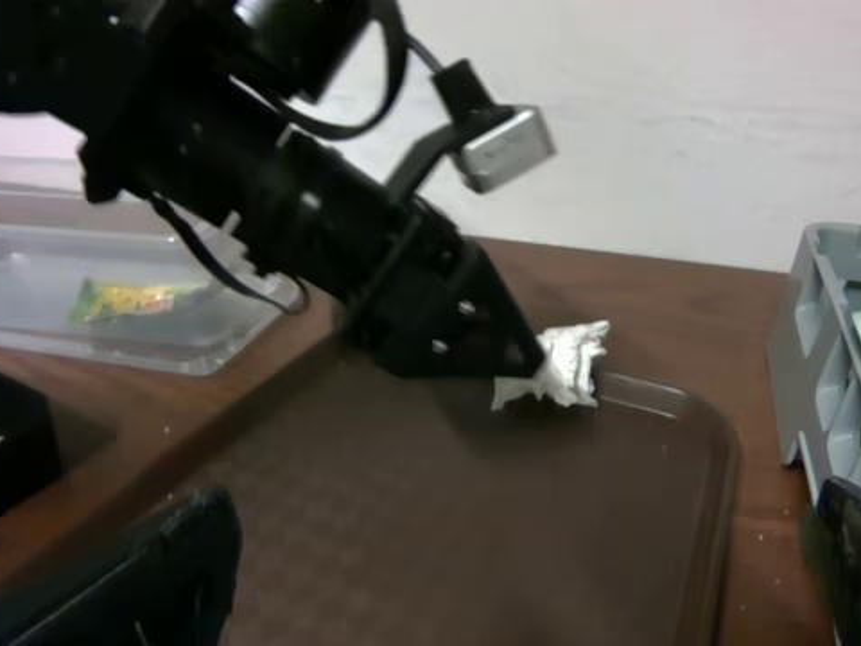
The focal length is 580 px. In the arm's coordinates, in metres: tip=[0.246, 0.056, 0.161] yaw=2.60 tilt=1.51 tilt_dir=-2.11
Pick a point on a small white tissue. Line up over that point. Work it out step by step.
Small white tissue: at (573, 343)
Where the gripper would land: below the picture
Error right in the picture ≈ 0.035 m
Error up in the picture ≈ 0.259 m
Picture right, in the arm's axes = (cos(yaw), sin(yaw)) = (cos(2.60), sin(2.60)) = (-0.857, 0.516)
Picture up, in the arm's axes = (-sin(yaw), cos(yaw)) = (-0.516, -0.857)
Move = error right × picture right + error up × picture up = 0.035 × (-0.857, 0.516) + 0.259 × (-0.516, -0.857) = (-0.164, -0.204) m
Goal = tip + move = (0.246, 0.056) + (-0.164, -0.204) = (0.082, -0.148) m
Length of the move = √((-0.164)² + (-0.204)²) = 0.262 m
Lined up before the move (within 0.02 m)? 0.262 ≥ 0.02, so no
